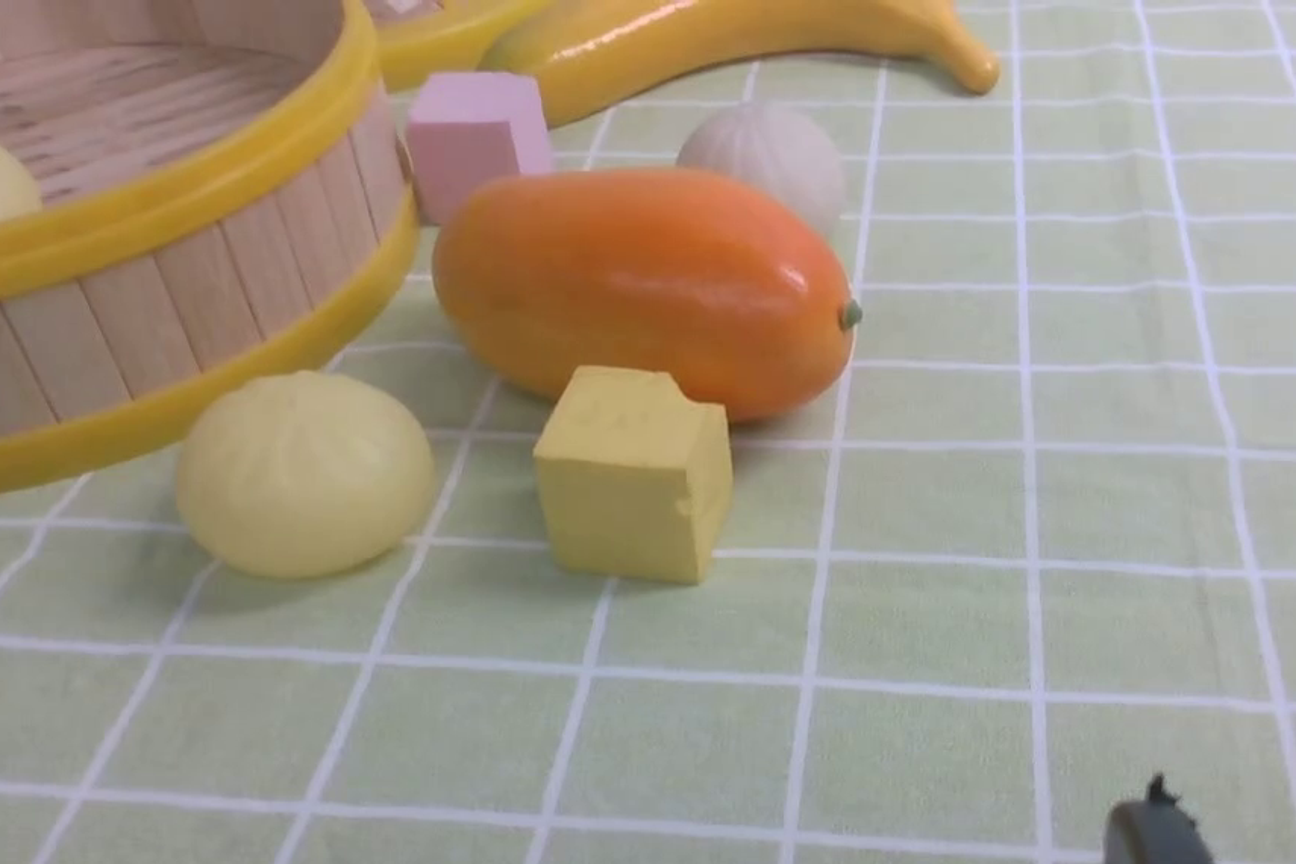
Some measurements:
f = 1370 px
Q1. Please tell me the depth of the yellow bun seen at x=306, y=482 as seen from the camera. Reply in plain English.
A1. The yellow bun seen at x=306, y=482 is at a depth of 30.6 centimeters.

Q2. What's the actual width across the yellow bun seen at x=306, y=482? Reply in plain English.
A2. Width-wise, the yellow bun seen at x=306, y=482 comes in at 5.7 centimeters.

